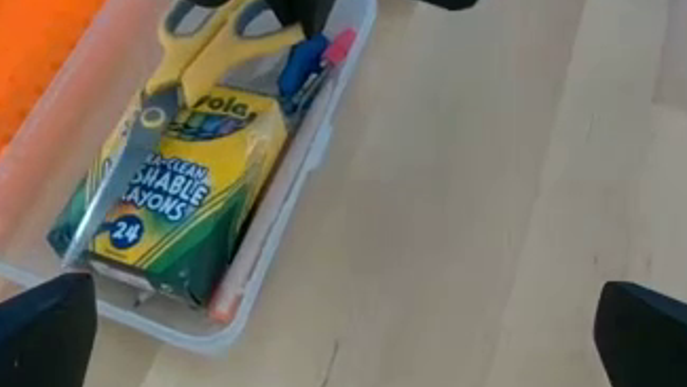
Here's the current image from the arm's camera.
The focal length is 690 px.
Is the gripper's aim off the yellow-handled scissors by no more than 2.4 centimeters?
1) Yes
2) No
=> 2
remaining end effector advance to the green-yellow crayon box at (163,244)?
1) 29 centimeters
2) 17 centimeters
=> 2
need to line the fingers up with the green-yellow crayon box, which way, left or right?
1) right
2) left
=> 2
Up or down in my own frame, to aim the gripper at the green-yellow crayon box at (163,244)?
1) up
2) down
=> 2
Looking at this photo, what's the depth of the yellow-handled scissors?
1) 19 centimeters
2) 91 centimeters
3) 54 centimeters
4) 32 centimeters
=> 4
